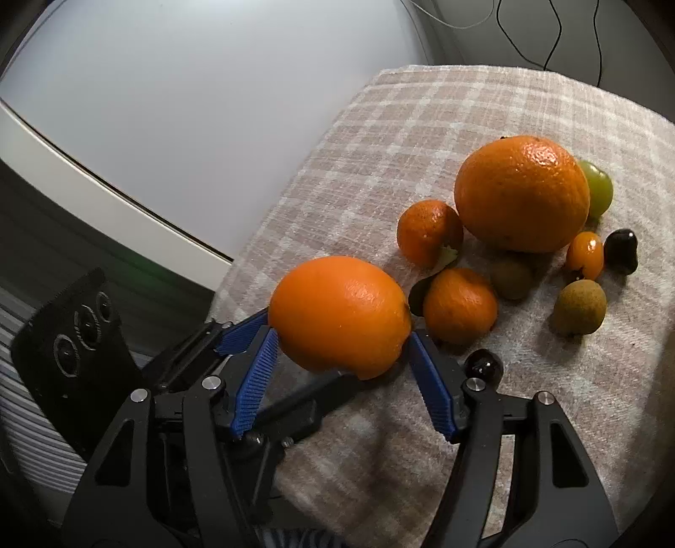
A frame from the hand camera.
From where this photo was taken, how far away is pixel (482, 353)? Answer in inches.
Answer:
~4.0 in
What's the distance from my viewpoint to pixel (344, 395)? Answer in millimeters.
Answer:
~100 mm
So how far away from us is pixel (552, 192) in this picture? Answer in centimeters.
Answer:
~7.5 cm
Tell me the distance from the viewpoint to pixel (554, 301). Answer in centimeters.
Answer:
~10.2 cm
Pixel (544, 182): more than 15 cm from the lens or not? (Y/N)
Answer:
N
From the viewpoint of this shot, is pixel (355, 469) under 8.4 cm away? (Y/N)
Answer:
N
